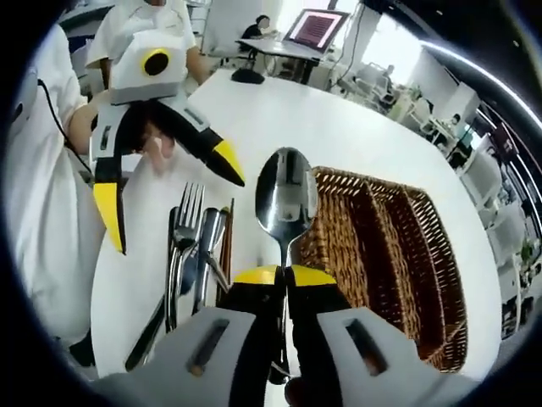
More than 10 centimetres between the camera and pixel 378,304? (Y/N)
Answer:
Y
pixel 293,102 further than 20 centimetres from cam
(Y/N)
Answer:
Y
From where this photo was taken, how far away is pixel 360,214?
Answer:
It's 21.8 centimetres away.
Report the depth value at pixel 409,240.
Answer:
Maybe 20.6 centimetres.
What's the z-distance of pixel 145,236 from the camera?
Answer:
Approximately 15.0 centimetres.
From where this photo was taken, how far away is pixel 359,242?
Answer:
20.5 centimetres or so.
